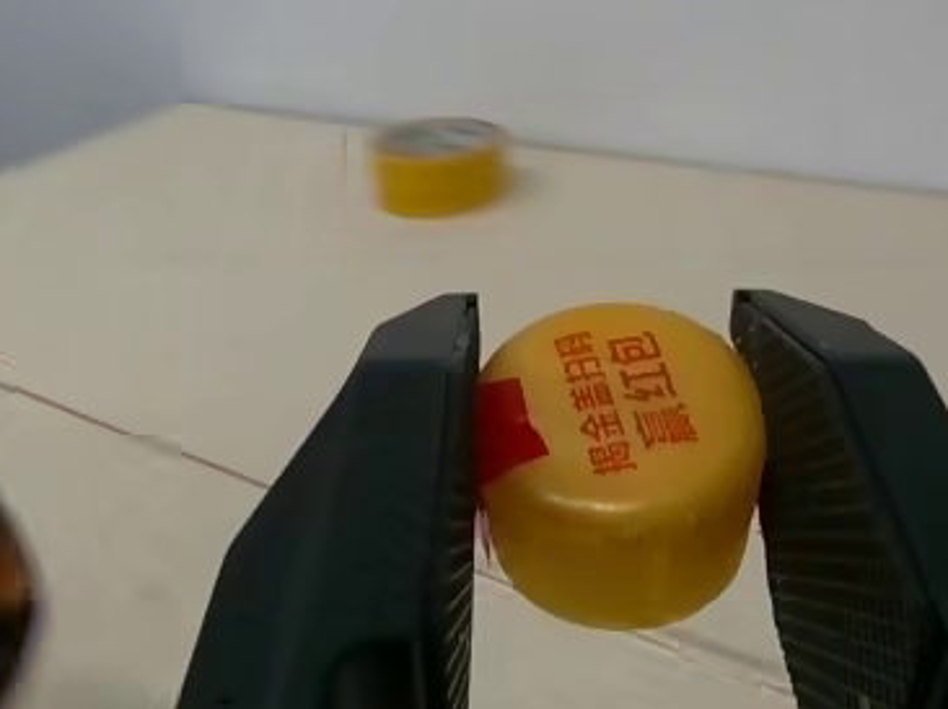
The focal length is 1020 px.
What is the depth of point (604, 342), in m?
0.092
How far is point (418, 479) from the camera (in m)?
0.067
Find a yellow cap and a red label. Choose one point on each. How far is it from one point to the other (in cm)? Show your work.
Yellow cap: at (620, 410), depth ≈ 8.5 cm
Red label: at (508, 441), depth ≈ 8.4 cm
Gap across the image ≈ 1.0 cm
Depth gap = 8.5 − 8.4 = 0.1 cm
Distance = √(gap across the image² + depth gap²) = √(1.0² + 0.1²) = 1.0 cm
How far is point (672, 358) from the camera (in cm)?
8.9
